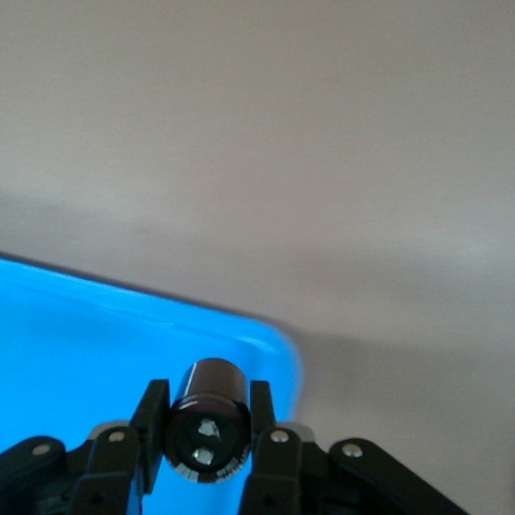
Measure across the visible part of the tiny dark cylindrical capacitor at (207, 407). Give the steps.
Actual size ≈ 4.9 cm
Endpoints: (207, 359), (207, 482)
Size in the image = 482 − 359 = 123 px
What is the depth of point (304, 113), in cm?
30.2
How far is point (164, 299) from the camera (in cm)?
28.5
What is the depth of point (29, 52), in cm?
30.7
